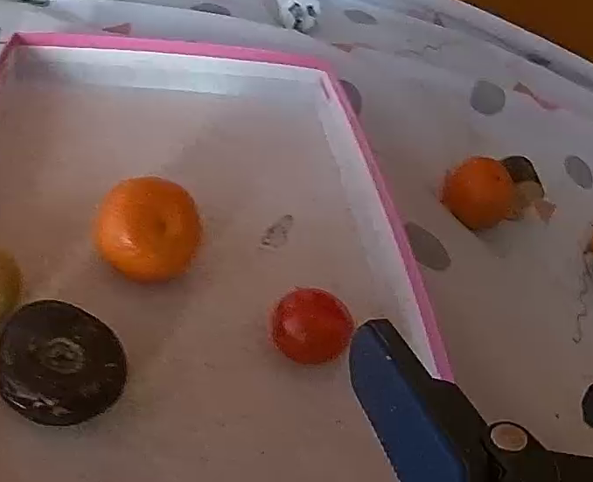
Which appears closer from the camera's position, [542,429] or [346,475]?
[346,475]

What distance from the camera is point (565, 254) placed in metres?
0.32

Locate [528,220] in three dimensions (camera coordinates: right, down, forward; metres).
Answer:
(0.150, -0.008, 0.322)

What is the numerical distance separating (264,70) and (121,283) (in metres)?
0.16

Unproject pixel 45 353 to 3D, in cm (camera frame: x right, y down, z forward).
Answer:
(-7.5, 3.7, 15.1)

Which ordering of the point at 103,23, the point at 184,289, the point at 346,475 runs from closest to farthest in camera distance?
the point at 346,475 < the point at 184,289 < the point at 103,23

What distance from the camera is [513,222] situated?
12.40 inches

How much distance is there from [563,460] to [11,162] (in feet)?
0.79

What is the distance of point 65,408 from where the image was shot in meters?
0.14

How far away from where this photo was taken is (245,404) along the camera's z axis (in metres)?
0.19

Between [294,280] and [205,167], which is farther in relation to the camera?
[205,167]

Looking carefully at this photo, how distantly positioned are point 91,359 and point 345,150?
0.17 meters

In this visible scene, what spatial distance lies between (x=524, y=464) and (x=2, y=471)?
14.7 cm

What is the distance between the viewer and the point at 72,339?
0.16 meters

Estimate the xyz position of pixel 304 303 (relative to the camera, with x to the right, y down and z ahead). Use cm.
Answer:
(0.3, 2.2, 19.5)

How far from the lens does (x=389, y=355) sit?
0.338 ft

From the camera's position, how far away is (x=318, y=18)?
41.7 cm

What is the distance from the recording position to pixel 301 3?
1.252 feet

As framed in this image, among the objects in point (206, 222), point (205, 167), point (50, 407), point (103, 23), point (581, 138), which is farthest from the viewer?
point (581, 138)

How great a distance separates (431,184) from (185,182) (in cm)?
14.5

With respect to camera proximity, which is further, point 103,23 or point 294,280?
point 103,23

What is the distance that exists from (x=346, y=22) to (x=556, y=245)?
0.25 meters

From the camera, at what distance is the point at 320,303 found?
196mm
